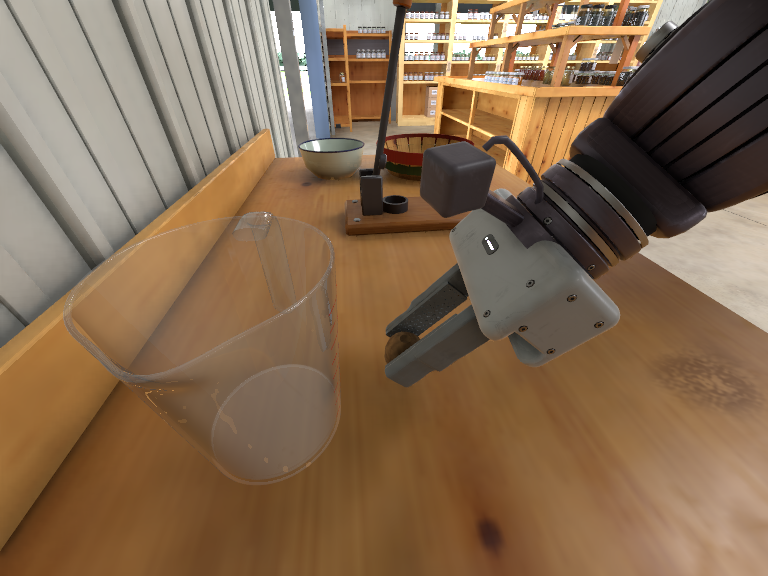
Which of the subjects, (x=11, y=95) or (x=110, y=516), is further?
(x=11, y=95)

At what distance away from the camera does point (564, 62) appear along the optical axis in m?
2.121

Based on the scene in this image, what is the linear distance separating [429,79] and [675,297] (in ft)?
20.367

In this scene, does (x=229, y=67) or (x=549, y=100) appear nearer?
(x=229, y=67)

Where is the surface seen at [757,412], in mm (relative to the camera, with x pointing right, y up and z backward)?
(303, -101, -240)

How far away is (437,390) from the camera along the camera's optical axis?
25.7cm

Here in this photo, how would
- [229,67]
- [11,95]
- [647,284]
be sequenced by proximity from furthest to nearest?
[229,67] > [647,284] > [11,95]

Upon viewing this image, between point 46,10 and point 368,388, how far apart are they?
0.433 m

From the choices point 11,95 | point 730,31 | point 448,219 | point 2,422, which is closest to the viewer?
point 730,31

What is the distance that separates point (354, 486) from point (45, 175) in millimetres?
336

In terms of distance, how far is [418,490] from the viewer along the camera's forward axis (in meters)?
0.197

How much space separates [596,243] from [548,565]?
18.0 centimetres

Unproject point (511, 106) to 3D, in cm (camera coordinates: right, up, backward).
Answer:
(140.5, 200.0, -325.9)

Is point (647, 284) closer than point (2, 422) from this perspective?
No

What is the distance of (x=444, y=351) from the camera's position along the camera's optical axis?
0.626ft

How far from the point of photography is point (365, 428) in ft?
0.755

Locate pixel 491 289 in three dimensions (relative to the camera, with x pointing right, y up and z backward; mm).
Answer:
(56, -1, -153)

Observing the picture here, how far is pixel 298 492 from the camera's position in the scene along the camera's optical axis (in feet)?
0.643

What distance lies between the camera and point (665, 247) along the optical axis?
1.869 metres

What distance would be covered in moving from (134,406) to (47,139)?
237mm

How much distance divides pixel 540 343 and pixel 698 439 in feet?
0.648

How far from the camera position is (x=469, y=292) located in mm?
169

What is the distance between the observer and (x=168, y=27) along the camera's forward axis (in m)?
0.443
